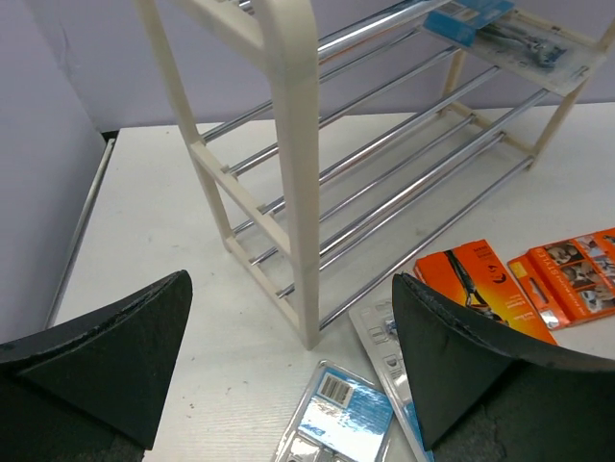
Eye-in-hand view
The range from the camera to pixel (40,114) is 528 mm.
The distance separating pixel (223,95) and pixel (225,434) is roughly 506 mm.
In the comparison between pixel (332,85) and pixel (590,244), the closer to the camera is pixel (590,244).
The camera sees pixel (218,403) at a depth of 407 mm.
